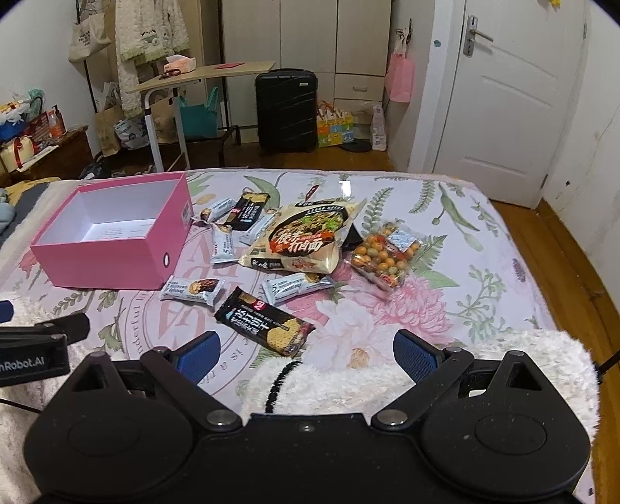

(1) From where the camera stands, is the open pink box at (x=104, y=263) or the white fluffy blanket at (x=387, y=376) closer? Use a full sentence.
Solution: When the open pink box at (x=104, y=263) and the white fluffy blanket at (x=387, y=376) are compared by distance to the camera, the closer is the white fluffy blanket.
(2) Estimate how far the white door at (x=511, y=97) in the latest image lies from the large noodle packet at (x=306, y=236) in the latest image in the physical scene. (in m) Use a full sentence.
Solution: The Euclidean distance from the large noodle packet at (x=306, y=236) in the latest image to the white door at (x=511, y=97) in the latest image measures 1.465 m.
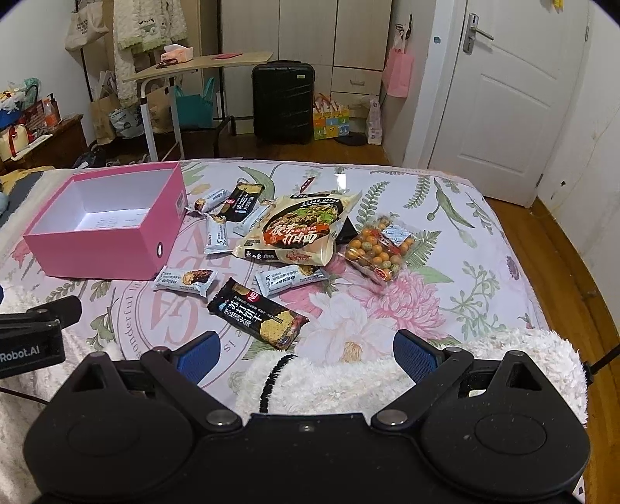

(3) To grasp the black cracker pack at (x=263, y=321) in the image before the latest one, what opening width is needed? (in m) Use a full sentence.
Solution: The true width of the black cracker pack at (x=263, y=321) in the image before the latest one is 0.055 m.
